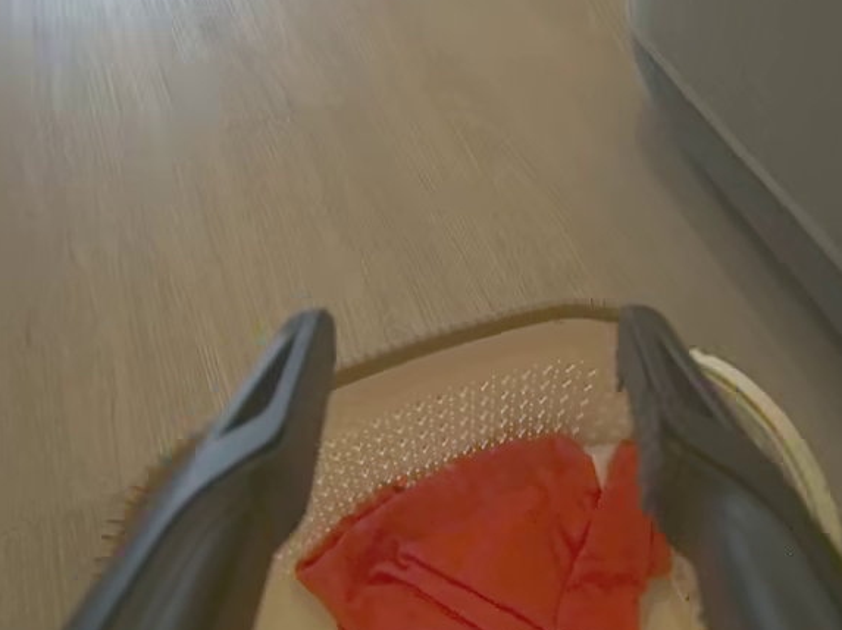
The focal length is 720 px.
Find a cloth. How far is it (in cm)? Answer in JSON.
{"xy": [478, 576], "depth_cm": 41.0}
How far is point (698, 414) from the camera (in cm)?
8.4
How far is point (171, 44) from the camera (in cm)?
72.9
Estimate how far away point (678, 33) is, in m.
0.537
